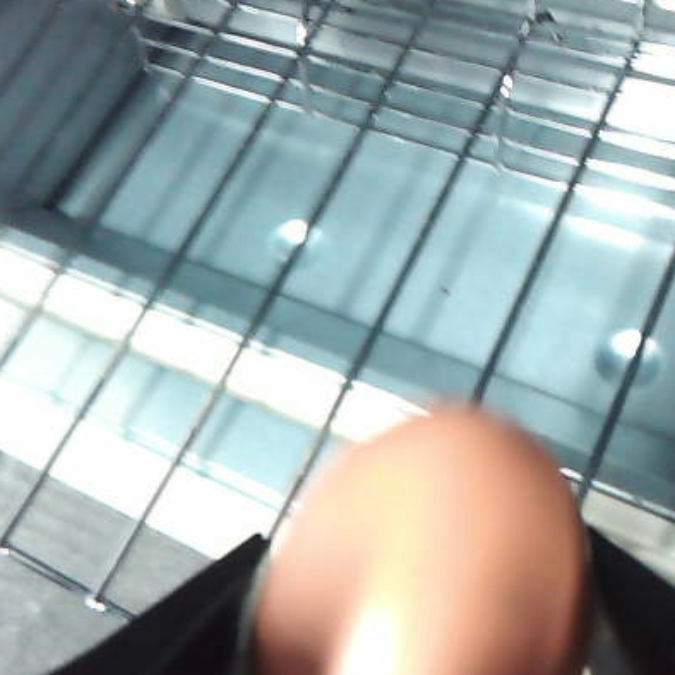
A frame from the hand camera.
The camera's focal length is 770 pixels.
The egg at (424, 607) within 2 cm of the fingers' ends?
no
